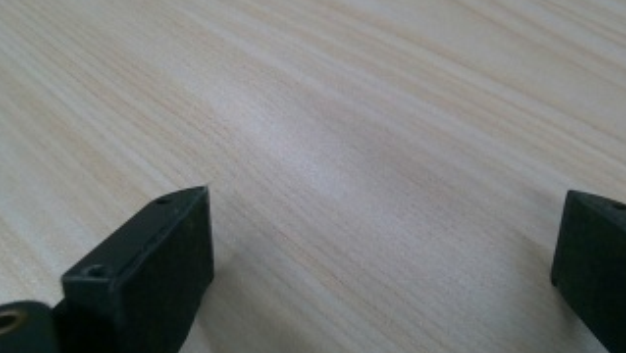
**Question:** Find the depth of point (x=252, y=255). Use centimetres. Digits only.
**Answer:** 10.7

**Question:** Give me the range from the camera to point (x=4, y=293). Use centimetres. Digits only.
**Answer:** 10.7

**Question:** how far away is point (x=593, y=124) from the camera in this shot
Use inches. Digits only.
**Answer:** 4.7

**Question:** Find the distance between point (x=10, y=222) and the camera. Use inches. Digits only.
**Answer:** 4.6

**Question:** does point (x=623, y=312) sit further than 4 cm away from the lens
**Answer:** Yes

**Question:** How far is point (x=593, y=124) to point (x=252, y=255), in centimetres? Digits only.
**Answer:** 10.4

